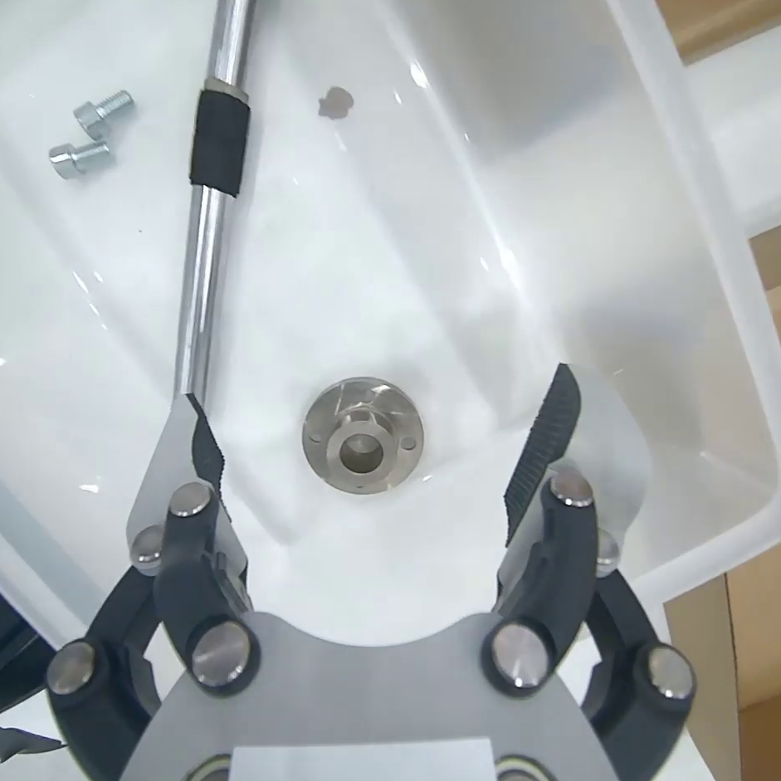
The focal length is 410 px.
**Tell me if the round metal flange would slide into a 3 cm opening without touching the sides.**
no

**What's the distance from my viewpoint to the round metal flange? [cm]**
19.1 cm

